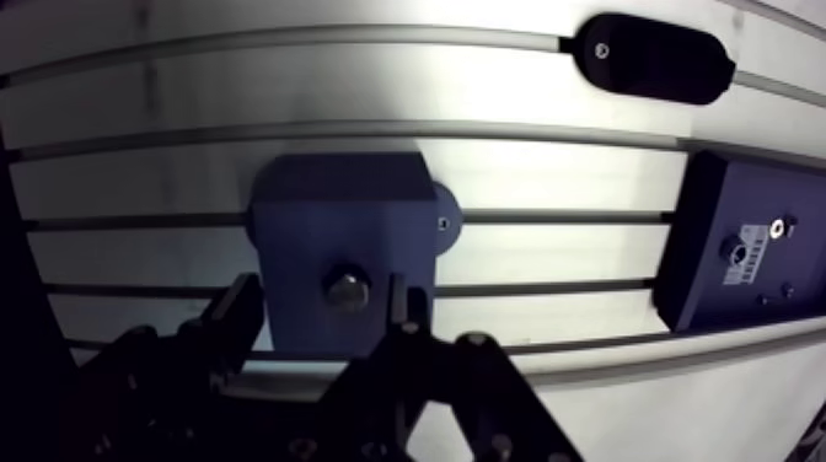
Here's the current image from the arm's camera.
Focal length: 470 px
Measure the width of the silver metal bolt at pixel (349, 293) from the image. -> Side to side, the width of the silver metal bolt at pixel (349, 293) is about 16 mm.
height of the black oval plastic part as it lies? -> The black oval plastic part rises 39 mm from the table.
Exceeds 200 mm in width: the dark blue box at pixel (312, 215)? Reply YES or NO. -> NO
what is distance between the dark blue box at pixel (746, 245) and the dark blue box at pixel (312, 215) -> The segment joining the dark blue box at pixel (746, 245) and the dark blue box at pixel (312, 215) has a length of 304 mm.
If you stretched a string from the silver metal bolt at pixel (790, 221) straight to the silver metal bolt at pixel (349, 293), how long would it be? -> The real-world distance between the silver metal bolt at pixel (790, 221) and the silver metal bolt at pixel (349, 293) is approximately 328 mm.
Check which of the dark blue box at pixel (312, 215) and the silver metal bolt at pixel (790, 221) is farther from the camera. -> From the camera's viewpoint, the farther of the dark blue box at pixel (312, 215) and the silver metal bolt at pixel (790, 221) is the silver metal bolt.
